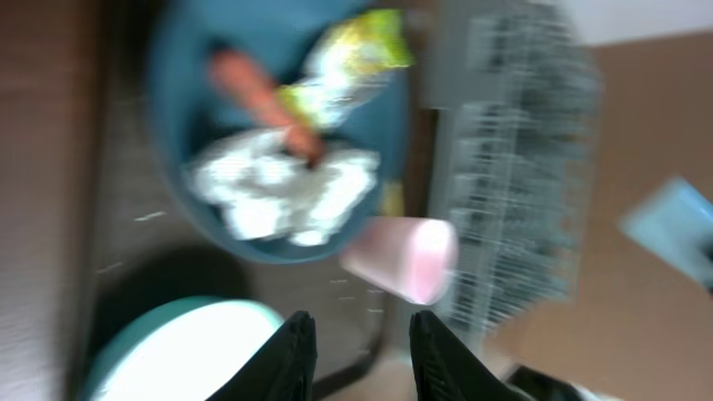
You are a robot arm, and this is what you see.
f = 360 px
Camera-to-spot at pixel (509, 206) range in mm? Just the number. Answer: 647
Estimate the distance between the camera and the spot at pixel (148, 58). In mm, please. Just the number. Answer: 208
Can you tell how far the spot at pixel (651, 277) is from the camera in mm? Just the number. Answer: 767
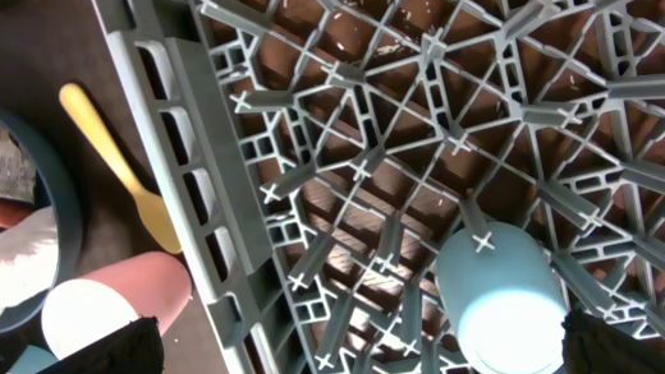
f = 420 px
Camera-to-spot at pixel (555, 199) range in mm? Just the number. Answer: 253
Estimate the distance between the camera and the spot at pixel (365, 144). In mm, please. Just the number. Answer: 293
Can you tell how far the spot at pixel (454, 263) is from the camera in mm? Just the number. Answer: 250
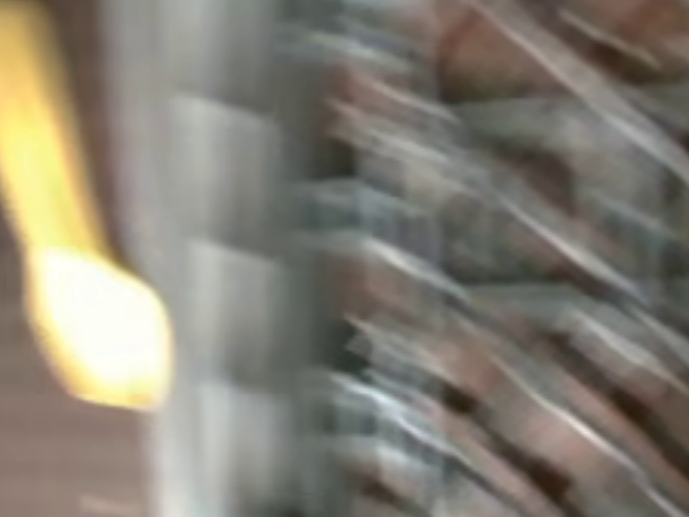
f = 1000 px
Camera-to-spot at pixel (136, 389) range in mm? Just the number. Answer: 359
Estimate the distance between the camera and the spot at pixel (35, 183). In mm, please. Just the number. Answer: 358
Can you tell how far the spot at pixel (72, 327) is from the camera in mm? Just the number. Answer: 361
